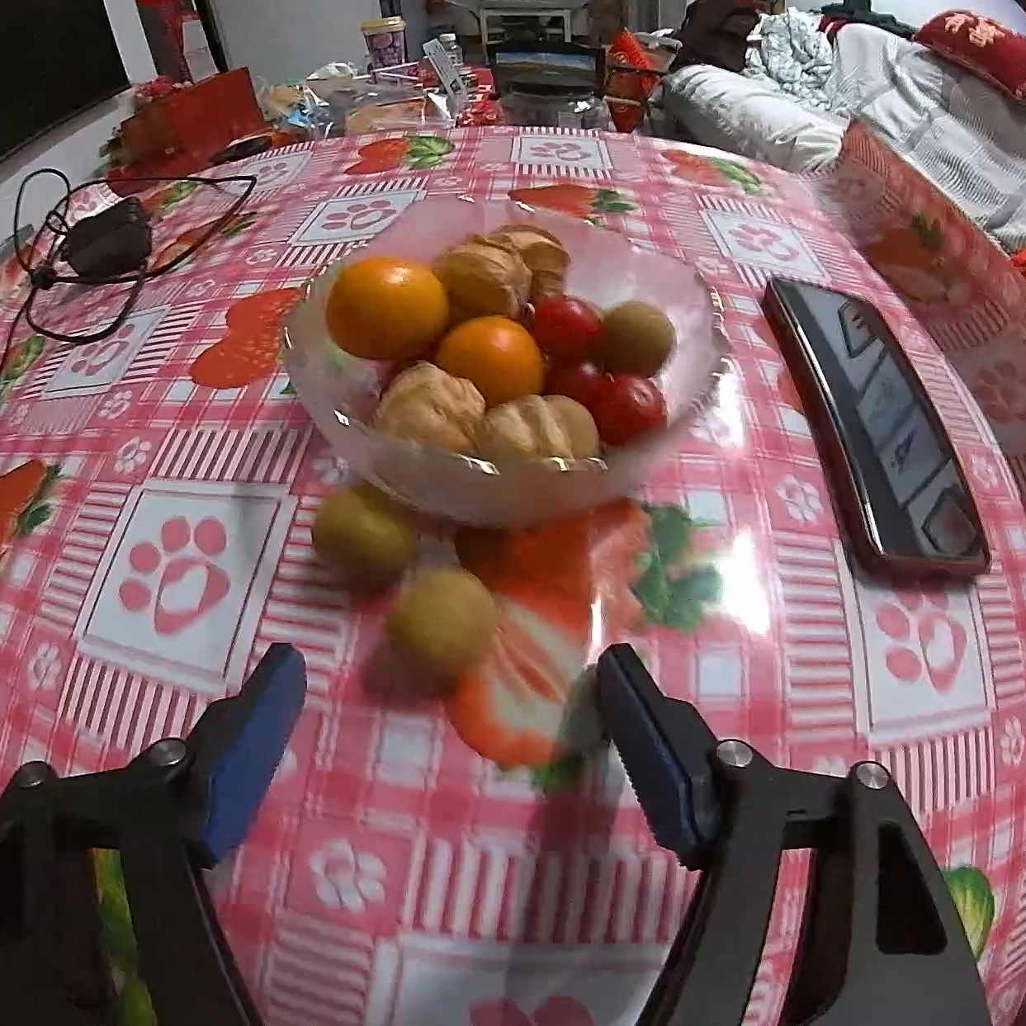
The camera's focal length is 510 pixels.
closer one? the brown round fruit / the phone
[1] the brown round fruit
[2] the phone
1
Could you tell me whether the brown round fruit would fit into a gap 4 cm wide?
[1] No
[2] Yes
2
